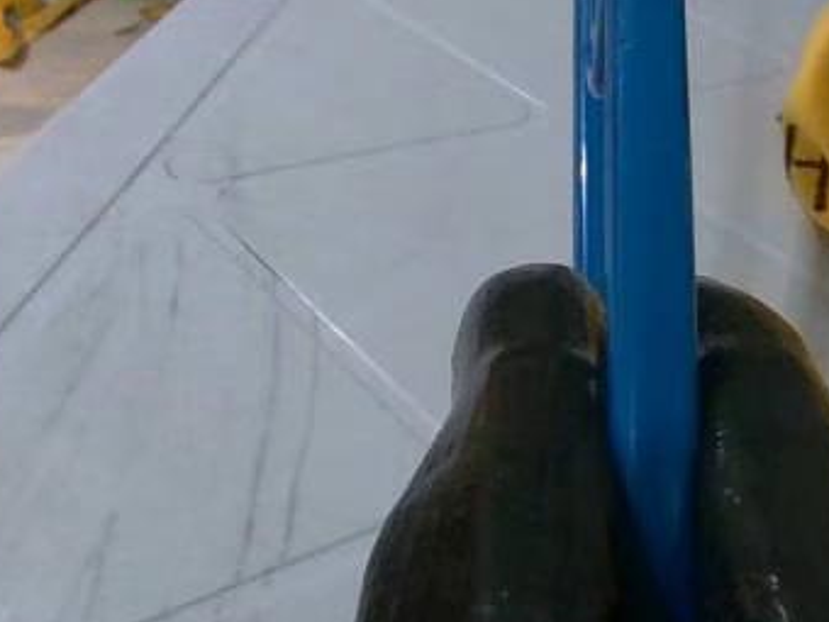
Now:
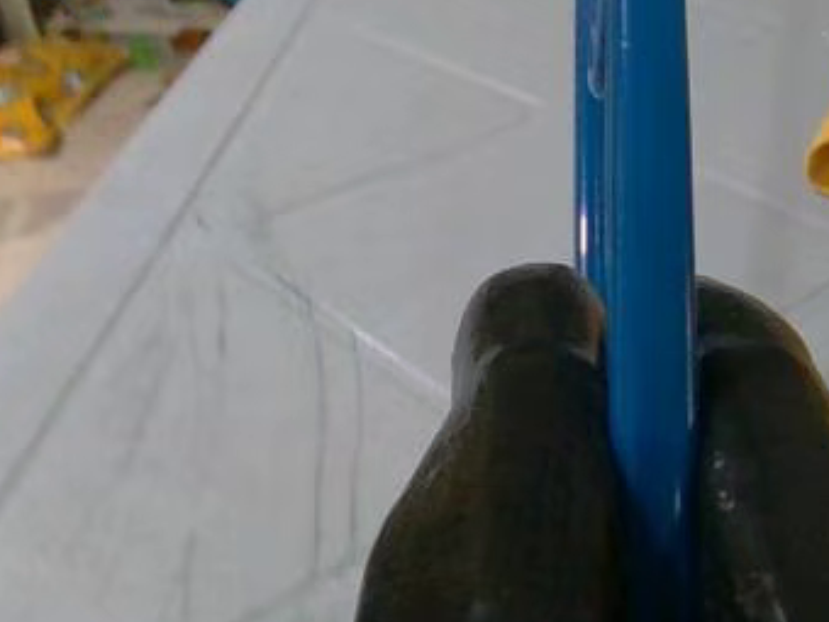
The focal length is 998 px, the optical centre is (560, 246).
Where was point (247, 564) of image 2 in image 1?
[167, 553]
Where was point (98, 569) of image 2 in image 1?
[2, 535]
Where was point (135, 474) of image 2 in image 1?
[59, 434]
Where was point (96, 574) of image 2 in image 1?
out of view
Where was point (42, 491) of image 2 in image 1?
out of view
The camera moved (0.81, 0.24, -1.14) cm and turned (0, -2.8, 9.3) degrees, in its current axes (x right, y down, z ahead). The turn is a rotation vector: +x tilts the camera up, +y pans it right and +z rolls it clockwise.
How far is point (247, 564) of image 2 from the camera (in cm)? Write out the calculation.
In image 1: (167, 553)
Lens distortion: small
With the camera's turn undone = (167, 553) rotated by (0, 2.8, -9.3) degrees = (276, 603)
Parallax in y = 603 - 564 = 39 px
Pixels from centre = 603 - 246 = 357 px
Depth = (focal length × move down - pixels from centre × move ahead) / parallax = (998 × 0.24 - 357 × (-1.14)) / 39 = (239.52 - (-406.98)) / 39 = 646.5 / 39 = 16.6 cm
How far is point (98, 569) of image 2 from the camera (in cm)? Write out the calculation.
In image 1: (2, 535)
Lens distortion: small
With the camera's turn undone = (2, 535) rotated by (0, 2.8, -9.3) degrees = (116, 608)
Parallax in y = 608 - 569 = 39 px
Pixels from centre = 608 - 246 = 362 px
Depth = (focal length × move down - pixels from centre × move ahead) / parallax = (998 × 0.24 - 362 × (-1.14)) / 39 = (239.52 - (-412.68)) / 39 = 652.2 / 39 = 16.7 cm
